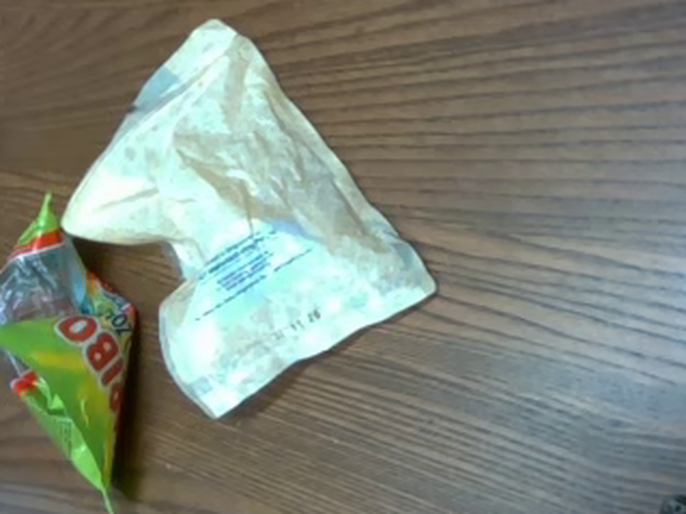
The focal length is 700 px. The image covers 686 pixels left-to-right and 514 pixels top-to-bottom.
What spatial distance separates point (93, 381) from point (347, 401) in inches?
5.64

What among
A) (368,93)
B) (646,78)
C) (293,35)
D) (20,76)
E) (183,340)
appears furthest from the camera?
(20,76)

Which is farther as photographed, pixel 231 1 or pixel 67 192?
pixel 67 192

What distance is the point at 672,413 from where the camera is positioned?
0.946 ft

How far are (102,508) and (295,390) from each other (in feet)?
0.512

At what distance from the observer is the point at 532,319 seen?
320 mm

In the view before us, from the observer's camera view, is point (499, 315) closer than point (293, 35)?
Yes

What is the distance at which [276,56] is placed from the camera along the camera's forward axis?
40.8 cm

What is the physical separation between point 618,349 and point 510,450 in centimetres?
6.5

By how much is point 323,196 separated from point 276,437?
5.14 inches

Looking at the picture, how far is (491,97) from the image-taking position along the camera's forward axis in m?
0.345

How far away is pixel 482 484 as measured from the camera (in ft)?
1.042

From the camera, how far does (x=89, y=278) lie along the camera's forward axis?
1.410 ft

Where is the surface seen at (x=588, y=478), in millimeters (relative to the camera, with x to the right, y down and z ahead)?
(104, 94, 298)

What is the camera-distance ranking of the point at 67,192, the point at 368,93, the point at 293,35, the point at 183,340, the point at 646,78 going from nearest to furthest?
the point at 646,78 < the point at 183,340 < the point at 368,93 < the point at 293,35 < the point at 67,192

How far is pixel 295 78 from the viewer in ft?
1.312

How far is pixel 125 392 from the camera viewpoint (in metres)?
0.421

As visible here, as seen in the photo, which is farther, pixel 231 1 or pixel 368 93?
pixel 231 1

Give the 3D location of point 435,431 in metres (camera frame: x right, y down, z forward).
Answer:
(0.043, 0.083, 0.331)

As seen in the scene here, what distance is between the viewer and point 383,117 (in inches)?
14.58

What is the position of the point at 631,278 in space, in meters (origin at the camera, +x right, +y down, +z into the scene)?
(0.123, 0.009, 0.304)

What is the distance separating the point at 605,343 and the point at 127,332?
0.877 ft

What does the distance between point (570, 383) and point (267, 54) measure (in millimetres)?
248
